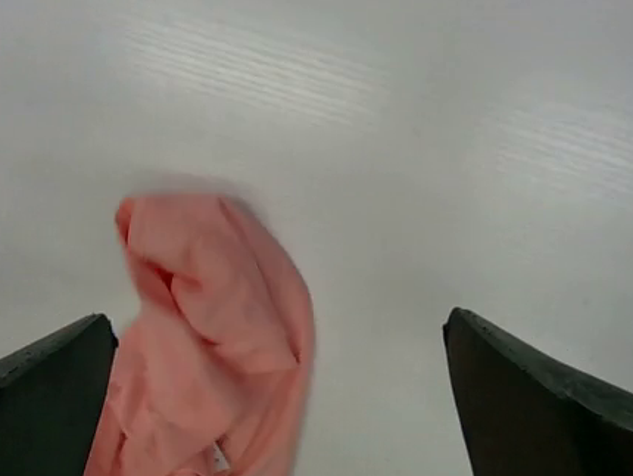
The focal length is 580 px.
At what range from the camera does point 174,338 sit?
0.374 m

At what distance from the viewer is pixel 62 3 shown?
1.302 ft

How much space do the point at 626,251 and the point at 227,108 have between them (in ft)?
0.847

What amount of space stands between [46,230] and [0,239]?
4.1 cm

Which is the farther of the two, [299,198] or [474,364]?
[299,198]

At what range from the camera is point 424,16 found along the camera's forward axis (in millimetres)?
349

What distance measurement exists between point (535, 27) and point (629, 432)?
312 millimetres

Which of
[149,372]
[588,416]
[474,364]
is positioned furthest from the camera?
[149,372]

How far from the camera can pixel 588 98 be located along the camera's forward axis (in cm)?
33.5

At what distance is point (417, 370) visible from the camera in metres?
0.373

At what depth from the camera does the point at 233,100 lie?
0.379m

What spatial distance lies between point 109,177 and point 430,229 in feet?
0.729

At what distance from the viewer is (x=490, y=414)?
11.7cm

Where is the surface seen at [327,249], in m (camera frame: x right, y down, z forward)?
(0.007, 0.008, 0.377)

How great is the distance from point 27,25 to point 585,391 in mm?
434

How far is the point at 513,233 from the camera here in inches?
13.86

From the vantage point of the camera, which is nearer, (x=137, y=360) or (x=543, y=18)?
(x=543, y=18)

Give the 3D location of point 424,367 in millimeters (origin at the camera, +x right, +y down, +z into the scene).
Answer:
(69, 83, 372)

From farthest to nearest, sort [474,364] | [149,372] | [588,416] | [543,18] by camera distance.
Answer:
[149,372] → [543,18] → [474,364] → [588,416]

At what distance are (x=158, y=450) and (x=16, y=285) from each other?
16.7cm

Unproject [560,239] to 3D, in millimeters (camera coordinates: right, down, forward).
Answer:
(144, 1, 347)

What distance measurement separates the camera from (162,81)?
388 mm
